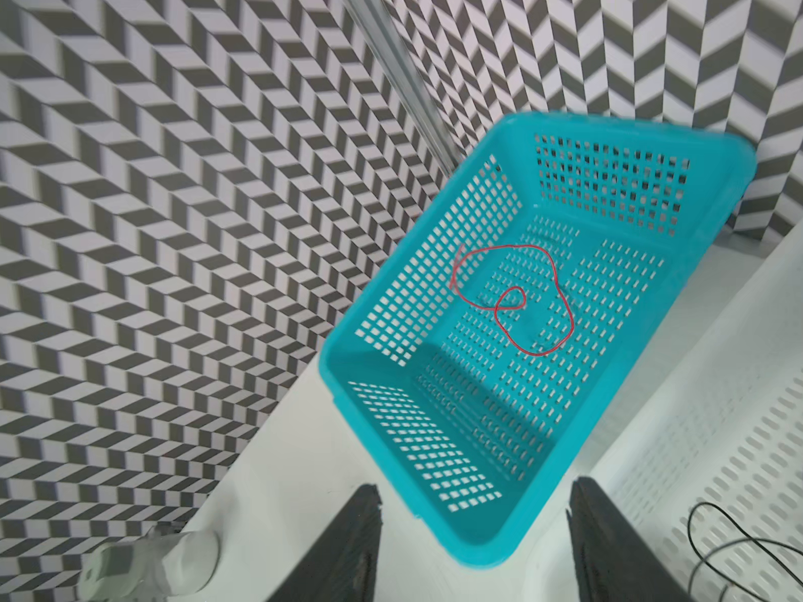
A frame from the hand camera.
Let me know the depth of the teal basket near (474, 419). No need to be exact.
~15 in
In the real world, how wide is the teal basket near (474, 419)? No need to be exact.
~14 in
